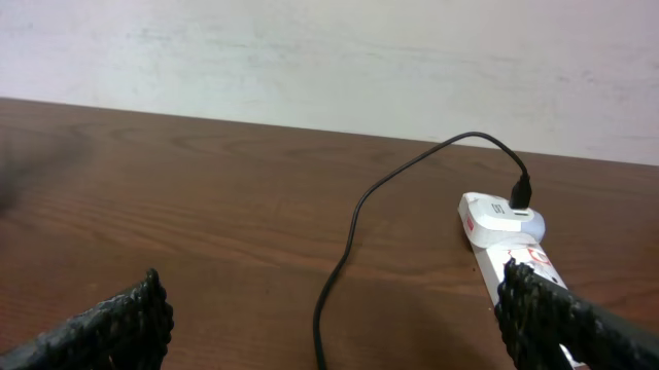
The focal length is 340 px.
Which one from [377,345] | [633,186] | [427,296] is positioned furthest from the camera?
[633,186]

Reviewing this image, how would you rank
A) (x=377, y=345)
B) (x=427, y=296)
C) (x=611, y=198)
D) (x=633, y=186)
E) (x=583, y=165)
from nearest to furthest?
(x=377, y=345) < (x=427, y=296) < (x=611, y=198) < (x=633, y=186) < (x=583, y=165)

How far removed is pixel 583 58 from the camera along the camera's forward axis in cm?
50.5

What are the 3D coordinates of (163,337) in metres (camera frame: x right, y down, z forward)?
(-0.042, 0.040, 0.086)

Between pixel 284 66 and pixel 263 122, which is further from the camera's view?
pixel 263 122

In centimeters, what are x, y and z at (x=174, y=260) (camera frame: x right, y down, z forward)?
(-14.8, 7.5, 32.5)

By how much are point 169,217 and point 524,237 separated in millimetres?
373

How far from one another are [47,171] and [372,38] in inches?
19.98

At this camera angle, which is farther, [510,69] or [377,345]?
[510,69]

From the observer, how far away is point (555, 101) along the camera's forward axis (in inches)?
21.35

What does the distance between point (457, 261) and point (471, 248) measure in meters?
0.030

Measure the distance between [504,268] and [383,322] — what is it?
0.403 ft

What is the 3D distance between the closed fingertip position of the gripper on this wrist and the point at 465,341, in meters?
0.226

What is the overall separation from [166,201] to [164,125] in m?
0.247

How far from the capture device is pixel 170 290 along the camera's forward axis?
294mm

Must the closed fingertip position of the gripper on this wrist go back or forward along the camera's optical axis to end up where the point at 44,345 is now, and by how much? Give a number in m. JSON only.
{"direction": "back", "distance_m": 0.036}

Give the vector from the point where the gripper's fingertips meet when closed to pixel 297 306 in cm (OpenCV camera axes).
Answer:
(-2.5, 7.2, 19.3)

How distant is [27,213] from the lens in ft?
1.222

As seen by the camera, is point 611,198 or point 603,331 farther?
point 611,198

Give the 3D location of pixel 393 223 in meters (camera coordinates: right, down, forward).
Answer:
(0.079, 0.047, 0.393)

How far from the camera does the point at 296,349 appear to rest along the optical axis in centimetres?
25.4

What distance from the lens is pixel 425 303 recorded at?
297 millimetres

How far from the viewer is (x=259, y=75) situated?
58.1cm

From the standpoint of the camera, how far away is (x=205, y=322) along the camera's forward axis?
270 mm

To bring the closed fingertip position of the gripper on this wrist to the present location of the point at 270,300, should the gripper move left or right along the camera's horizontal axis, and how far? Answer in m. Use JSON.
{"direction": "left", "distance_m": 0.049}

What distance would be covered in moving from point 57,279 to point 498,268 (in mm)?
401

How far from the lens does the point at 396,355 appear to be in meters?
0.255
